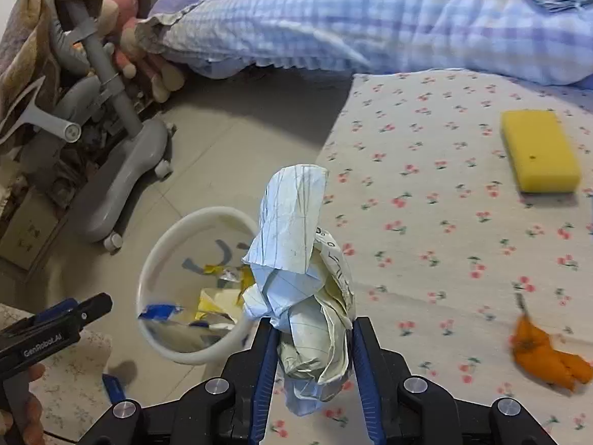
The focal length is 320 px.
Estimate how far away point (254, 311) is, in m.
0.12
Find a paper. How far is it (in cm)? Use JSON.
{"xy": [300, 269], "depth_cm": 10.1}
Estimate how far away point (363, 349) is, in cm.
9.5
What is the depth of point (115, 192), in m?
0.94
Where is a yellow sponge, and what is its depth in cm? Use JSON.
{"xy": [543, 159], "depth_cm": 20.3}
